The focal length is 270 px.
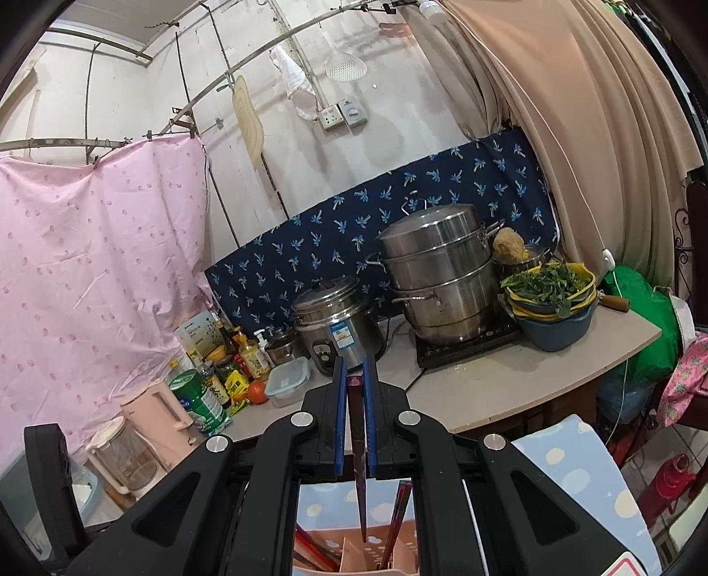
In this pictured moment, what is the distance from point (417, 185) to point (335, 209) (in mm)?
302

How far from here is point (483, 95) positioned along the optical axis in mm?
703

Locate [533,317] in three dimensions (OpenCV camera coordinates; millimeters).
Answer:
(382, 41, 500)

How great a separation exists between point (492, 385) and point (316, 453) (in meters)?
0.57

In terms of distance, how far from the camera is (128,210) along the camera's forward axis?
2.440ft

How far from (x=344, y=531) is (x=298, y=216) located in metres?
0.96

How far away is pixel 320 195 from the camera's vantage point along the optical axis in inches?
41.59

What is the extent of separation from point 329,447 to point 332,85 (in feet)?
4.10

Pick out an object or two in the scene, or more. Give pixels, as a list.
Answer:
- pink holder (354,556)
- dark chopstick (361,492)

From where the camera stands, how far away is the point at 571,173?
61.4 centimetres

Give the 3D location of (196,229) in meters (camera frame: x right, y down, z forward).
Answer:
(-0.716, -0.305, 1.054)

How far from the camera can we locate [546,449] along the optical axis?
333 millimetres

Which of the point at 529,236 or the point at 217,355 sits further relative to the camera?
the point at 217,355

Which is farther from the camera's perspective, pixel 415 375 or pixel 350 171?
pixel 350 171

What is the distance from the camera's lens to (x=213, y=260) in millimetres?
1210

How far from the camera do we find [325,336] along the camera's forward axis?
784 mm

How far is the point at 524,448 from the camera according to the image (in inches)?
14.32

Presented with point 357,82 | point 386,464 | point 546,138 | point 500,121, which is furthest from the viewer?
point 357,82
